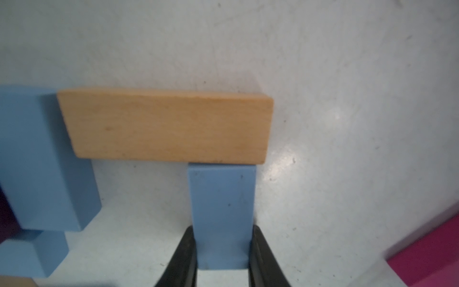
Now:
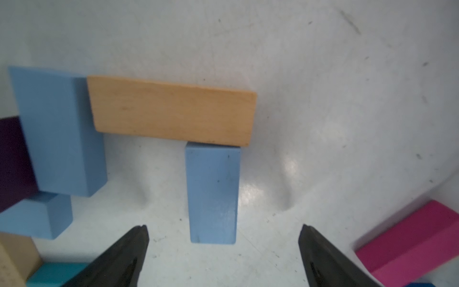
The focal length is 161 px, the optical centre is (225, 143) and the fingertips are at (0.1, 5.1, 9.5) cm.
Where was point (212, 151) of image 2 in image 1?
[221, 171]
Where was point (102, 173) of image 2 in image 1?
[93, 201]
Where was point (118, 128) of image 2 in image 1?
[103, 152]
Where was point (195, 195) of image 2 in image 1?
[203, 222]
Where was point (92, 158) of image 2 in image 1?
[78, 187]
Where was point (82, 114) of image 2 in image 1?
[57, 139]
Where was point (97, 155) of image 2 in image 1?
[84, 182]
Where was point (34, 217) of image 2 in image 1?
[21, 257]
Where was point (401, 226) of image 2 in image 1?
[442, 231]
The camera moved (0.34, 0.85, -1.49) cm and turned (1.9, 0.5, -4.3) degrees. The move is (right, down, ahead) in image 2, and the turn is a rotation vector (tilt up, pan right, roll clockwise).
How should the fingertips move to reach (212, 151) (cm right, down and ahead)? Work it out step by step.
Match in image 1: (221, 171)
Lens distortion: small
With the camera's turn undone = (221, 171) rotated by (-1.9, -0.5, 4.3) degrees = (217, 176)
Disparity in y = 176 − 151 = 25 px
Pixels from centre = 176 − 143 = 33 px
Depth = (focal length × move down − pixels from centre × move ahead) ÷ disparity = (161 × 0.85 − 33 × (-1.49)) ÷ 25 = (136.85 − (-49.17)) ÷ 25 = 186.02 ÷ 25 = 7.4 cm
Right of the camera = (x − centre x) × depth ÷ focal length = (212 − 225) × 7.4 ÷ 161 = -0.6 cm
Down from the camera = (y − centre y) × depth ÷ focal length = (151 − 143) × 7.4 ÷ 161 = 0.4 cm
From the fingertips = (right, down, depth) − fingertips = (-0.6, 0.4, 7.4) − (0.1, 5.1, 9.5) = (-0.7, -4.7, -2.1) cm
Between the fingers? no
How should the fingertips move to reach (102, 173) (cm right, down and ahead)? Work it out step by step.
Match in image 1: (93, 201)
Lens distortion: small
With the camera's turn undone = (93, 201) rotated by (-1.9, -0.5, 4.3) degrees = (85, 197)
Disparity in y = 197 − 173 = 24 px
Pixels from centre = 197 − 143 = 54 px
Depth = (focal length × move down − pixels from centre × move ahead) ÷ disparity = (161 × 0.85 − 54 × (-1.49)) ÷ 24 = (136.85 − (-80.46)) ÷ 24 = 217.31 ÷ 24 = 9.1 cm
Right of the camera = (x − centre x) × depth ÷ focal length = (102 − 225) × 9.1 ÷ 161 = -7.0 cm
Down from the camera = (y − centre y) × depth ÷ focal length = (173 − 143) × 9.1 ÷ 161 = 1.7 cm
From the fingertips = (right, down, depth) − fingertips = (-7.0, 1.7, 9.1) − (0.1, 5.1, 9.5) = (-7.1, -3.4, -0.4) cm
Between the fingers? no
